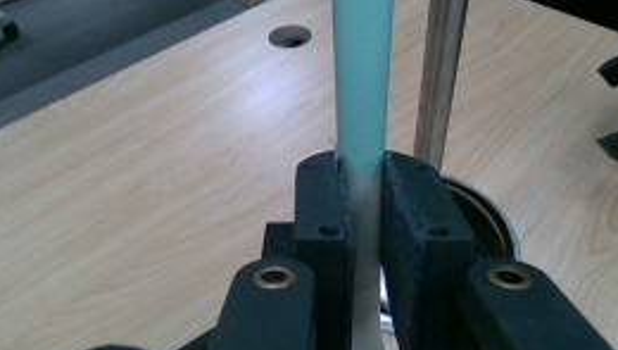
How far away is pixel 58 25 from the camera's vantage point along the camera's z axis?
1.80 metres

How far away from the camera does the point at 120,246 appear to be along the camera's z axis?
386mm

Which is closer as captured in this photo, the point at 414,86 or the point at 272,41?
the point at 414,86

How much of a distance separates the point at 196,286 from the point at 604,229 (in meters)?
0.30

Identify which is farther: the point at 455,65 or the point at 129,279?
the point at 129,279

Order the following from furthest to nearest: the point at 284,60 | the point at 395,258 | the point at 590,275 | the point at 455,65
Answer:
1. the point at 284,60
2. the point at 590,275
3. the point at 455,65
4. the point at 395,258

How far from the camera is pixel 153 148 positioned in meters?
0.46

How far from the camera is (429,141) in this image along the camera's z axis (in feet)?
0.97

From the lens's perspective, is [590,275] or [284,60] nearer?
[590,275]

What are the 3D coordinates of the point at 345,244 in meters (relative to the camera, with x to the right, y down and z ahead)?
(0.005, 0.010, 0.075)

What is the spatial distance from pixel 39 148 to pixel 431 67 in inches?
14.72

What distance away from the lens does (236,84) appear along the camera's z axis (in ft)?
1.73

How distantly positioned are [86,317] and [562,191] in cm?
36.3

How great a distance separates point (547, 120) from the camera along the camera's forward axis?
1.529ft

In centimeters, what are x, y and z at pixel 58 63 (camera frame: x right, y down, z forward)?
(-79.9, -35.7, 162.6)

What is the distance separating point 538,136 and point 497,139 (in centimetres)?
3.5

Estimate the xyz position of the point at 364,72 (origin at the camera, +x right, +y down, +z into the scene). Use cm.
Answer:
(0.9, -1.7, 8.7)

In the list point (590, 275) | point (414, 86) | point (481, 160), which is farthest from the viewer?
point (414, 86)

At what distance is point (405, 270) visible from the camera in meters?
0.08

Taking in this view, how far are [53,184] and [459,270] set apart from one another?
1.416 feet

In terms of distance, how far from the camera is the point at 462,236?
7.6cm

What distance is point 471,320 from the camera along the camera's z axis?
0.07 meters

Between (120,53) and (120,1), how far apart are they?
379 mm
